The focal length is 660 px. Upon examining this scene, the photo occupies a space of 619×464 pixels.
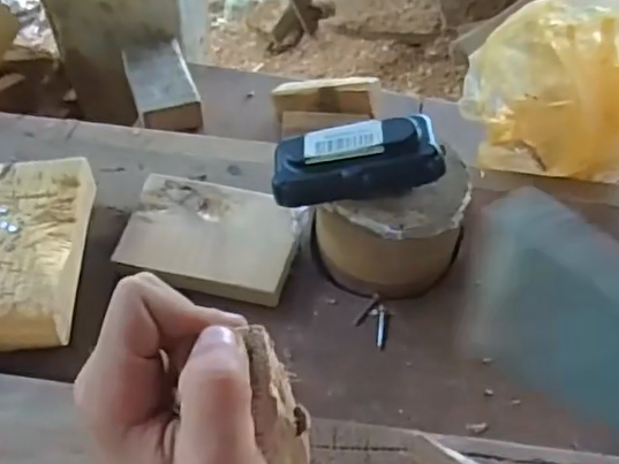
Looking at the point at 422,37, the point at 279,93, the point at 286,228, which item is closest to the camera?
the point at 286,228

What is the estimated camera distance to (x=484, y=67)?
1.987 feet

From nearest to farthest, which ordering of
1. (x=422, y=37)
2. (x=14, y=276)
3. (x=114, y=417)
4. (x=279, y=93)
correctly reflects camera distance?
(x=114, y=417) < (x=14, y=276) < (x=279, y=93) < (x=422, y=37)

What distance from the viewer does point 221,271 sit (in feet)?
1.452

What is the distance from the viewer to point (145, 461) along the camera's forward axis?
20.3 centimetres

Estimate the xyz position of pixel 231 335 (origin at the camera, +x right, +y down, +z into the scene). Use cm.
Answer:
(-2.6, 3.4, 21.6)

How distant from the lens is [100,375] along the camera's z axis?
210mm

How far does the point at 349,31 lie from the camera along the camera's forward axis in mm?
1972

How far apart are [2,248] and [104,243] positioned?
0.072 m

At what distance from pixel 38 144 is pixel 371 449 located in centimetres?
37.6

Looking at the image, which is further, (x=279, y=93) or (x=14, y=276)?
(x=279, y=93)

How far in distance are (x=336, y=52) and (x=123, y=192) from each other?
1780 mm

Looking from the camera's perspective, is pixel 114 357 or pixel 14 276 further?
pixel 14 276

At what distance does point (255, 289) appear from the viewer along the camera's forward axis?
1.428 feet

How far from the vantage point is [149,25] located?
734mm

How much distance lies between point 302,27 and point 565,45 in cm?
182.4

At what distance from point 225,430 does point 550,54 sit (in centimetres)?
51.2

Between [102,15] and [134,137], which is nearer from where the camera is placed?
[134,137]

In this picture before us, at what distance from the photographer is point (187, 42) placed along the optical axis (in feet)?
2.562

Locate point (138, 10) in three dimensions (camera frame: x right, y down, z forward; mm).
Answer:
(-187, -243, 726)

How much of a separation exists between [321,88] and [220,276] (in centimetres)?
28.8

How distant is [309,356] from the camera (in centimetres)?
42.8

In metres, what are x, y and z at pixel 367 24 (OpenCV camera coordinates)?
(0.170, -0.612, 1.921)
